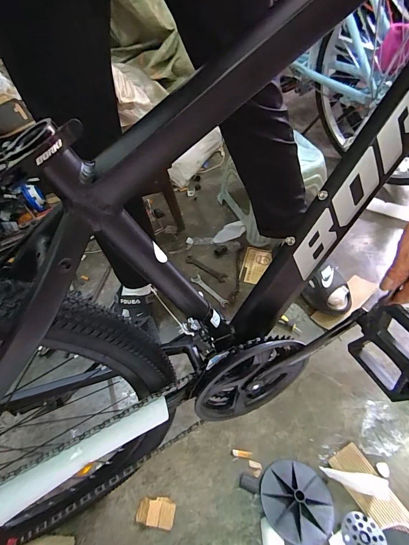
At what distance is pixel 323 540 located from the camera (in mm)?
532

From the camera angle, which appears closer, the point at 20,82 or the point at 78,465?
the point at 78,465

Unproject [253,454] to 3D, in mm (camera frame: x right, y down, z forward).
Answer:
(103, 385, 637)

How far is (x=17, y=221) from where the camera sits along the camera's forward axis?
106.4cm

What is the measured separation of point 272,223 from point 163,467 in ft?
1.999

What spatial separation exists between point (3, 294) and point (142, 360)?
171 mm

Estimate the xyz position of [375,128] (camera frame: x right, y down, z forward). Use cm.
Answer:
(17.9, -15.0, 31.4)

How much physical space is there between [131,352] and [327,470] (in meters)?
0.524

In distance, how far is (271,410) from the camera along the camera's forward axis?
69.3cm

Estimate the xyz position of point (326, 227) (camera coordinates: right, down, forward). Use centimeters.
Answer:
(14.6, -5.4, 35.8)

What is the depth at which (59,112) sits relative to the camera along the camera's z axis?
436 millimetres

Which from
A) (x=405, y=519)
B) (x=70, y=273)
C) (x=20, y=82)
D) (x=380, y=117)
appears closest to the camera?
(x=70, y=273)

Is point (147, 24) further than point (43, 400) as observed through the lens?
Yes

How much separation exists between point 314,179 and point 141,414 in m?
0.762

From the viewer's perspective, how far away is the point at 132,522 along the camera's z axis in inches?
23.14

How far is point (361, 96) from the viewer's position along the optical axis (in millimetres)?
893

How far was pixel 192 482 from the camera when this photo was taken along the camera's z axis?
621mm

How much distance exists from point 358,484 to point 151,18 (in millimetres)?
1497

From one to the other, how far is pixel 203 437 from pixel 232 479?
97mm

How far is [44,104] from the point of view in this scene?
43.3 cm

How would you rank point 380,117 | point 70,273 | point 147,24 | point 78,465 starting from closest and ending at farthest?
point 70,273
point 380,117
point 78,465
point 147,24

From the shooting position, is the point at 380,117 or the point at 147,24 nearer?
the point at 380,117

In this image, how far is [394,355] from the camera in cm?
34.5
